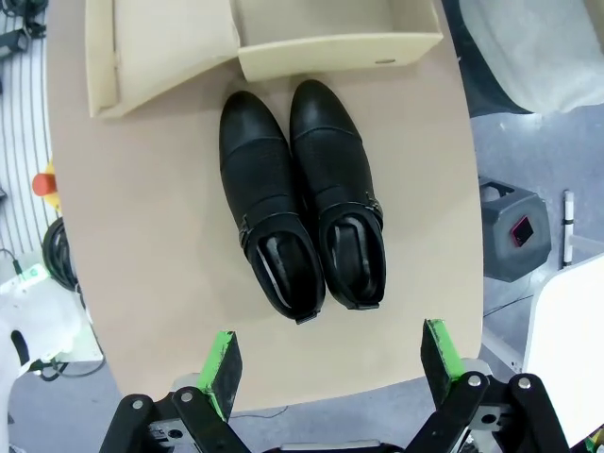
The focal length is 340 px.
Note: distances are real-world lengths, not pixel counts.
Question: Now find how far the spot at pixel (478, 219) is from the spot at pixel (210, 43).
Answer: ~0.410m

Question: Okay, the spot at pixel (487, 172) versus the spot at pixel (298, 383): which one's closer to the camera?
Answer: The spot at pixel (298, 383)

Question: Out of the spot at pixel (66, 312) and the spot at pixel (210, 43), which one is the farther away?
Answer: The spot at pixel (66, 312)

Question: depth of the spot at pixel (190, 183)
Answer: ~0.417m

